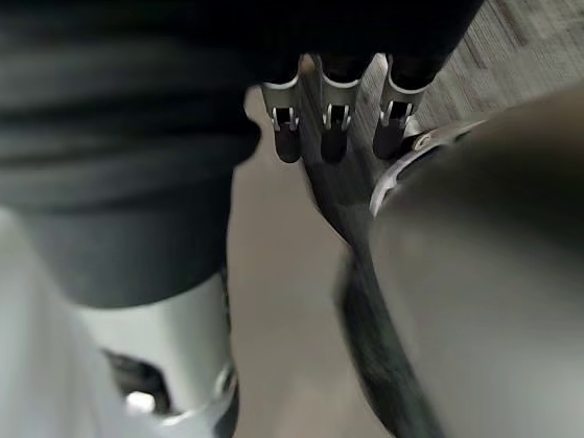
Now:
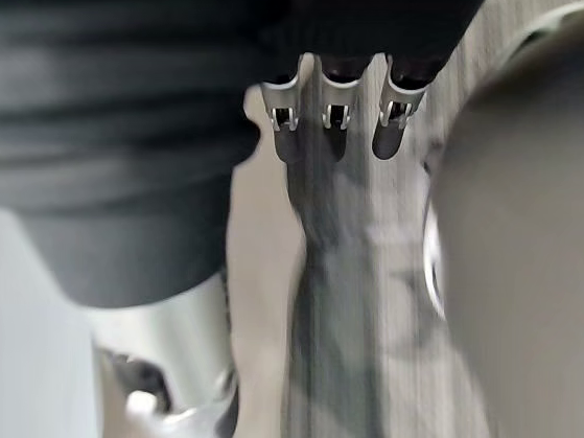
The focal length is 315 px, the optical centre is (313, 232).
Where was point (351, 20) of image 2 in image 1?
on the gripper
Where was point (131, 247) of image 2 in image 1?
on the gripper
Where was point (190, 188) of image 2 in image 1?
on the gripper
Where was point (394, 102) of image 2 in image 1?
on the gripper
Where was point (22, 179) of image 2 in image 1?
on the gripper
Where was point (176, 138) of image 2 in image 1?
on the gripper
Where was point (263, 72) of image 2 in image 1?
on the gripper
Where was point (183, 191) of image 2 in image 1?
on the gripper
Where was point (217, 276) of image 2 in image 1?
on the gripper
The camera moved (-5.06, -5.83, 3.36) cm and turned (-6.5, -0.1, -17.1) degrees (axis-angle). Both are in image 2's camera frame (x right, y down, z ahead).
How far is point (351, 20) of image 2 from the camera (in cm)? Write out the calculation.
Match in image 1: it moves with the camera, so can't triangulate
Depth by eye ≈ 6.3 cm
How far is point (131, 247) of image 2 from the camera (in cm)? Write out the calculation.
Match in image 1: it moves with the camera, so can't triangulate
Depth by eye ≈ 6.2 cm
